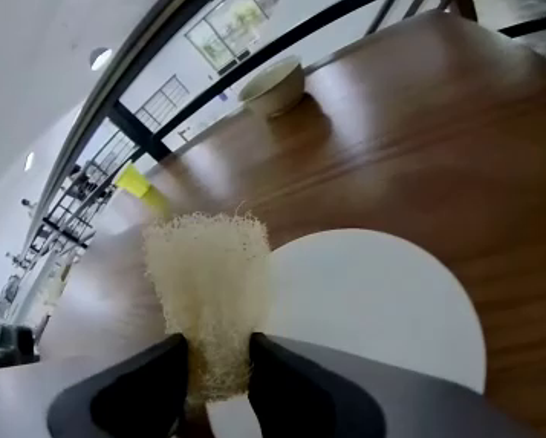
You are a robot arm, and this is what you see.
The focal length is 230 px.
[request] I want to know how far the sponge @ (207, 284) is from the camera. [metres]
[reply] 0.100 m
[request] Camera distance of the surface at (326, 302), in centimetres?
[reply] 14.8 cm
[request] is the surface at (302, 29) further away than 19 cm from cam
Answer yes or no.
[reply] yes
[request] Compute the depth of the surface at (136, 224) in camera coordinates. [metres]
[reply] 0.415 m
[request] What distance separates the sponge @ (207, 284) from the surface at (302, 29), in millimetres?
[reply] 540 mm
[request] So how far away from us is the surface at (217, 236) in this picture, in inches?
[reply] 4.1 in
